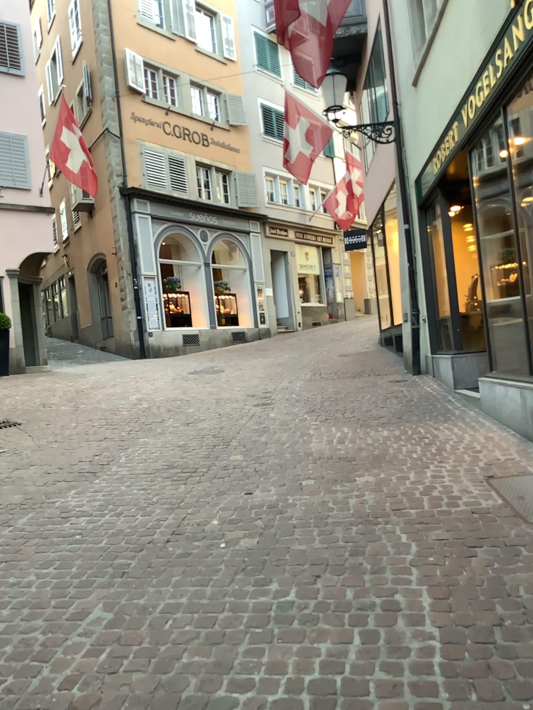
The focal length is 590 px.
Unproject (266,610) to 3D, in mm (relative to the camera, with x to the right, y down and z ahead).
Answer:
(5, 1111, 2484)

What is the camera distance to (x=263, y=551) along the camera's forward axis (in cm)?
306

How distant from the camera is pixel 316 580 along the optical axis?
2697 millimetres

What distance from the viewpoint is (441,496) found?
358 cm

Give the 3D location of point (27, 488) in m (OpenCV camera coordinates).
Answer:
(-1.87, 1.11, 4.62)

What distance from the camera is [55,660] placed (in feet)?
7.53

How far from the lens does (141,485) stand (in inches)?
177

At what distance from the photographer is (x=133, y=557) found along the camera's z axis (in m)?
3.18

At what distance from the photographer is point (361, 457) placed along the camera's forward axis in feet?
15.1

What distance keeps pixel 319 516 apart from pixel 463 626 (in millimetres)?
1343

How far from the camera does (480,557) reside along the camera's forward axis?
8.98ft

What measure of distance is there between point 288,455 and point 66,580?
2.32m

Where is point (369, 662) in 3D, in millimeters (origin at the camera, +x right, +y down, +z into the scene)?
(365, 1111, 2068)

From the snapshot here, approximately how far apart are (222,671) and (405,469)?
2.40m

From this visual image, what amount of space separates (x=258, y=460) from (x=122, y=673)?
2.78 metres

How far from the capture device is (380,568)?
2.73 meters
